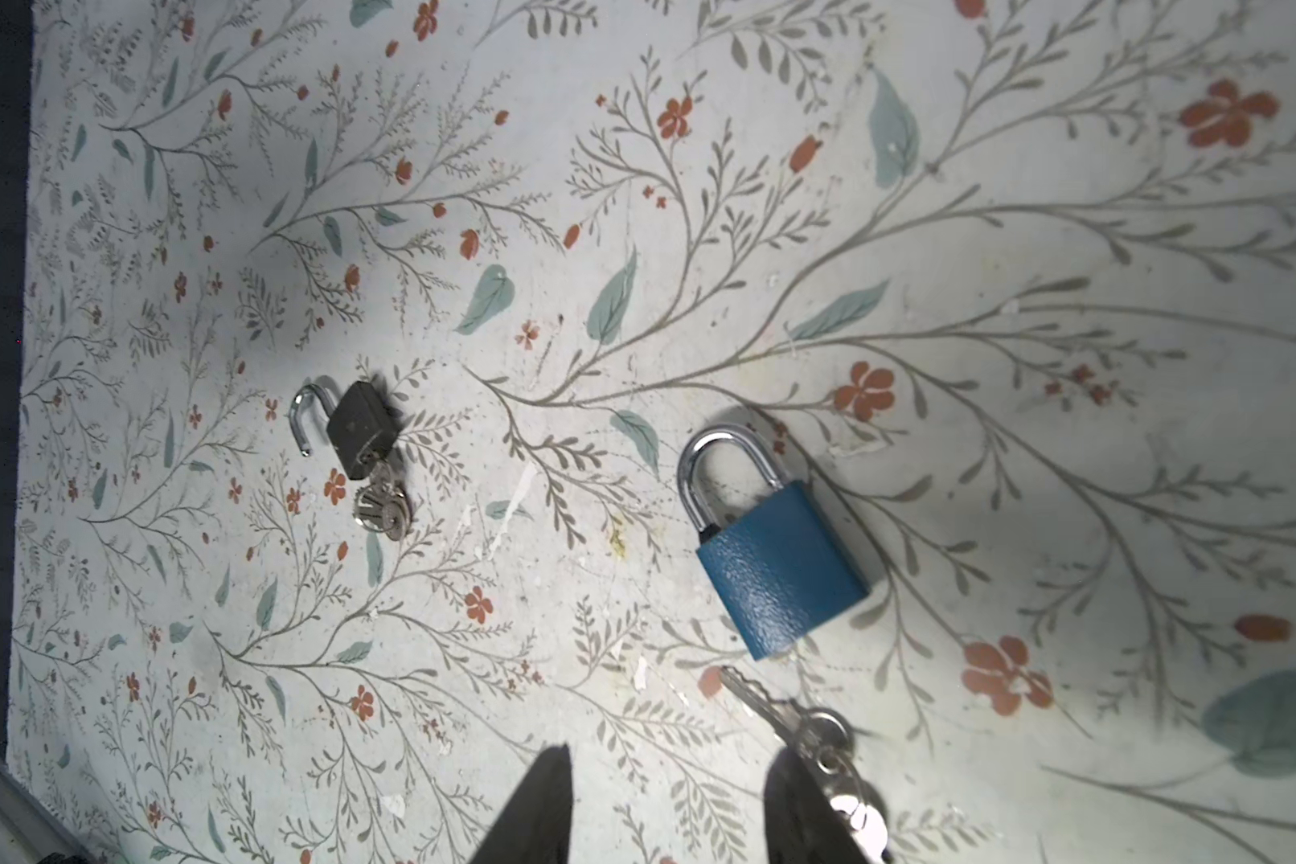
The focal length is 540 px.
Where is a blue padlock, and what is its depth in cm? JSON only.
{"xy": [786, 580], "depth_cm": 14.5}
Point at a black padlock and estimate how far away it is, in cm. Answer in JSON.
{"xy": [362, 430], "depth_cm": 23.4}
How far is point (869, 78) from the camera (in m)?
0.150
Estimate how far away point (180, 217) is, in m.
0.337
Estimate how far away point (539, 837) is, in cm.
7.1
